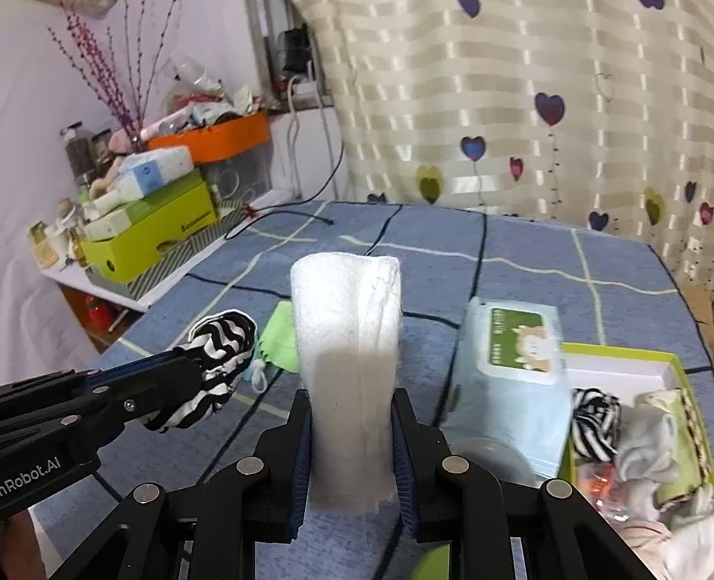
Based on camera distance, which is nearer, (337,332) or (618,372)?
(337,332)

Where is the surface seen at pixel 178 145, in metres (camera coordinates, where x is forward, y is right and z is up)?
(0.628, -0.382, 0.318)

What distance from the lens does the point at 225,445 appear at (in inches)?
10.62

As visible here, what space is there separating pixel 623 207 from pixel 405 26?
0.539 m

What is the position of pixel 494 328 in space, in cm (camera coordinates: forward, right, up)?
(26.3, 11.2, -3.0)

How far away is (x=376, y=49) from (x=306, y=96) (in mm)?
243

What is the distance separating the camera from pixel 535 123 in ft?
1.755

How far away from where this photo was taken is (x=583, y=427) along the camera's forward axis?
7.85 inches

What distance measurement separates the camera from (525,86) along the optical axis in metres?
0.497

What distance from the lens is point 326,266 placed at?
13.3 cm

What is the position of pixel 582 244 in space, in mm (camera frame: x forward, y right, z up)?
(483, 375, 80)

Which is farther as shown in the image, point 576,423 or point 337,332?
point 576,423

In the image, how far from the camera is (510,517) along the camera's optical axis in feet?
0.198

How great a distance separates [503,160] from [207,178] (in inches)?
24.20

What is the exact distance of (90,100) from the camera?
2.458 ft

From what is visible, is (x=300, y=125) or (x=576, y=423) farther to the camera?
(x=300, y=125)

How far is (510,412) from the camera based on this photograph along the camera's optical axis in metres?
0.209

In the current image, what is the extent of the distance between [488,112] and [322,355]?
0.584m

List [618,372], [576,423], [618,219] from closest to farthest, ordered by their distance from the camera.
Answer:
[576,423], [618,372], [618,219]

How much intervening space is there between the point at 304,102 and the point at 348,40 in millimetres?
225

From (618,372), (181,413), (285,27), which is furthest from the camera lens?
(285,27)

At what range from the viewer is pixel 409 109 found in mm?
571

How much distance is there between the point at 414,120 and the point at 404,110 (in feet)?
0.089
